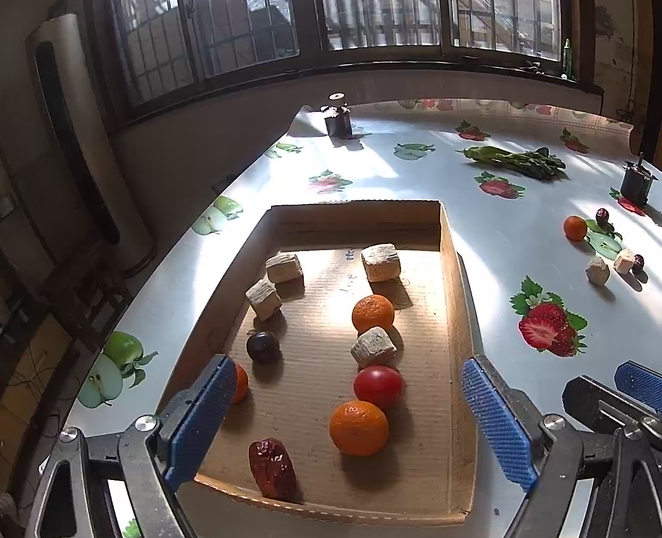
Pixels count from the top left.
1. Taking 0.3 meters as the threshold, is the shallow cardboard tray at pixel <458, 314> beyond it from the camera? True or false?
False.
2. Is the red date at pixel <271, 466> located more distant from the camera compared to the dark plum at pixel <263, 346>? True or false?
False.
3. Need to know how much deeper the surface at <379, 447> is than the surface at <447, 519>. [m]
0.056
4. What's nearer the camera in this picture, the surface at <335, 161> or the red tomato at pixel <378, 385>?
red tomato at pixel <378, 385>
5. Give me the difference in range between the surface at <243, 353> and the surface at <456, 478>, the first being farther. [m]
0.105
6. Given 0.6 meters, is the surface at <132, 310> nearer the camera than that? True or false?
True.
